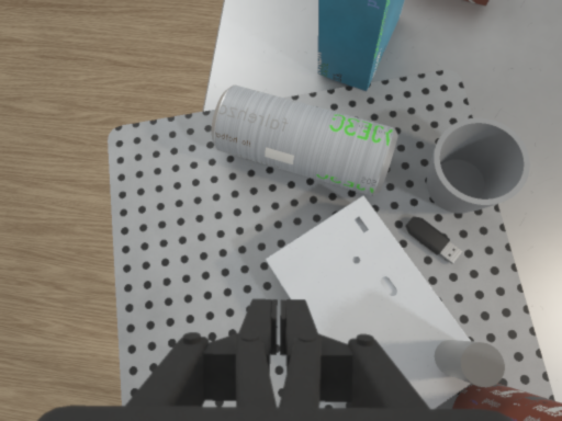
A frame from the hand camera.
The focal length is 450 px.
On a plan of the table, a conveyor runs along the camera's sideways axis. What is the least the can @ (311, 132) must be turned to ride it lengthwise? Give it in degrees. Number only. 19
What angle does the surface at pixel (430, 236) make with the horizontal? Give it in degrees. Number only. 1
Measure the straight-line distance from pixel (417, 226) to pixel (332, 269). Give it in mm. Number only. 80
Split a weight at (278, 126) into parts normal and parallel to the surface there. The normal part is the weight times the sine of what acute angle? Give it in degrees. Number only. 77
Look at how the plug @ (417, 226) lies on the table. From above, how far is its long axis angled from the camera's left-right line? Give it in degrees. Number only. 41
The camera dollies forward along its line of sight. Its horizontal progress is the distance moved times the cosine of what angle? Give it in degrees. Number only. 75
